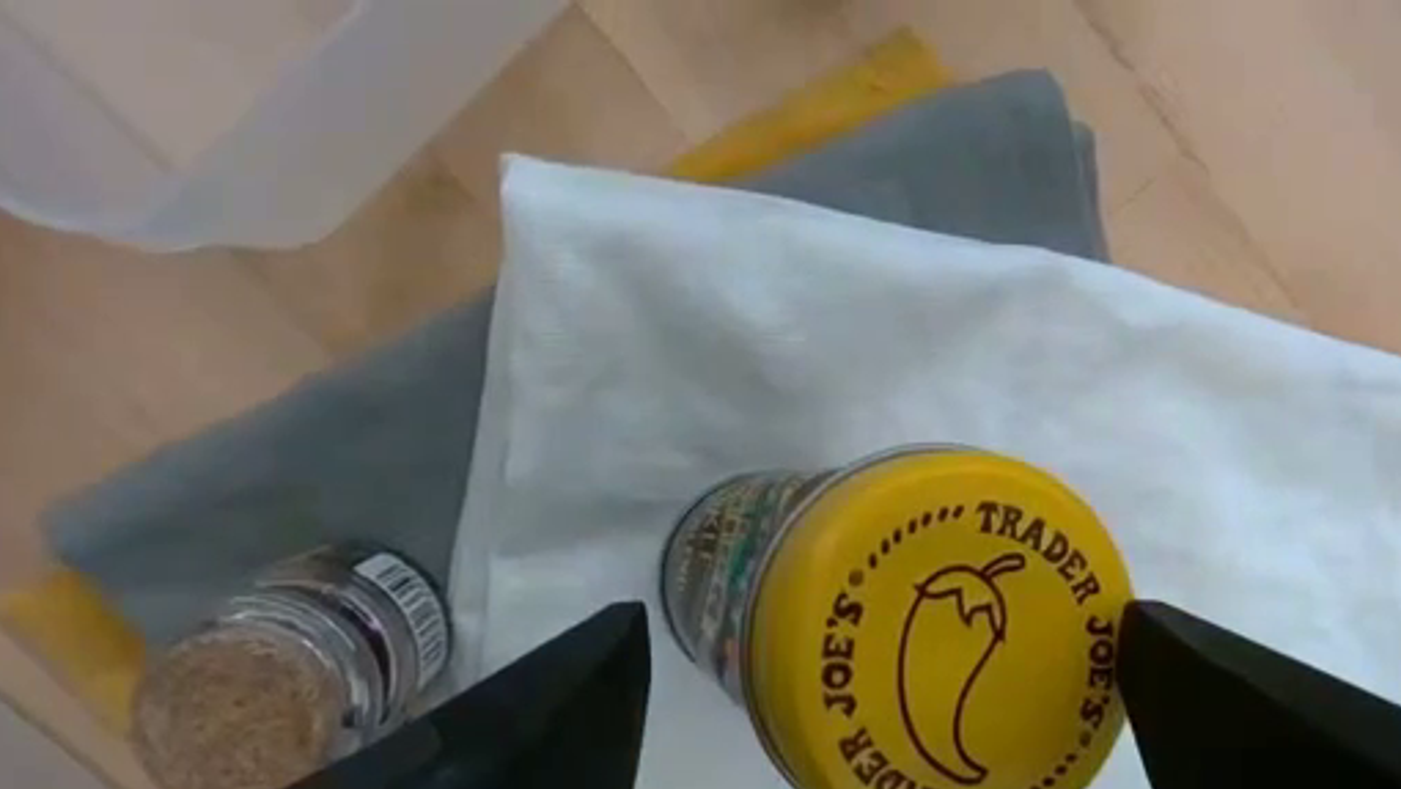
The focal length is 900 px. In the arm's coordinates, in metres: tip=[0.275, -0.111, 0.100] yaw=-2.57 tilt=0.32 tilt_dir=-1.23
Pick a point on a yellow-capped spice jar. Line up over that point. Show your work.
Yellow-capped spice jar: at (957, 647)
Spot straight below the gripper: (888, 649)
Error right in the picture ≈ 0.006 m
Error up in the picture ≈ 0.003 m
Picture right, in the arm's axes = (cos(yaw), sin(yaw)) = (cos(-2.57), sin(-2.57)) = (-0.841, -0.541)
Picture up, in the arm's axes = (-sin(yaw), cos(yaw)) = (0.541, -0.841)
Move = error right · picture right + error up · picture up = 0.006 · (-0.841, -0.541) + 0.003 · (0.541, -0.841) = (-0.003, -0.006) m
Target = tip + move = (0.275, -0.111) + (-0.003, -0.006) = (0.272, -0.117) m
Distance to move = √((-0.003)² + (-0.006)²) = 0.007 m
Already lined up (within 0.02 m)? 0.007 < 0.02, so yes
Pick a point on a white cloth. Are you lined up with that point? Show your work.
White cloth: at (748, 303)
Spot straight below the gripper: (888, 649)
Error right in the picture ≈ -0.016 m
Error up in the picture ≈ 0.055 m
Picture right, in the arm's axes = (cos(yaw), sin(yaw)) = (cos(-2.57), sin(-2.57)) = (-0.841, -0.541)
Picture up, in the arm's axes = (-sin(yaw), cos(yaw)) = (0.541, -0.841)
Move = error right · picture right + error up · picture up = -0.016 · (-0.841, -0.541) + 0.055 · (0.541, -0.841) = (0.043, -0.038) m
Target = tip + move = (0.275, -0.111) + (0.043, -0.038) = (0.318, -0.149) m
Distance to move = √(0.043² + (-0.038)²) = 0.057 m
Lined up (within 0.02 m)? 0.057 ≥ 0.02, so no
